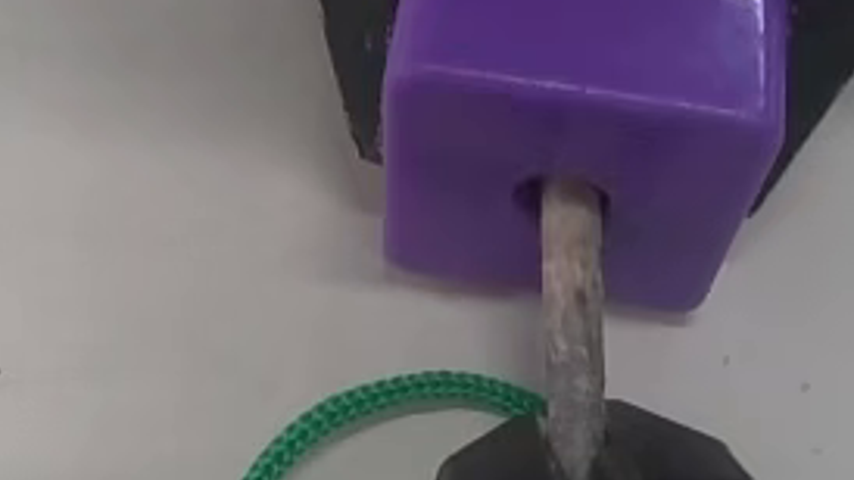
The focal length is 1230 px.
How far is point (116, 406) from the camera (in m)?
0.104
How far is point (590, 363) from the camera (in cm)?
9.2
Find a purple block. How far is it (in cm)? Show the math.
Position in the image: (590, 29)
Endpoints: (396, 28), (785, 83)
Size in pixels = sqrt((785 - 396)^2 + (83 - 28)^2) = 393 px
Actual size: about 2.8 cm
Depth = focal length * actual size / size in pixels = 1230 * 2.8 / 393 = 8.8 cm
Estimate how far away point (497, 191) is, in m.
0.096
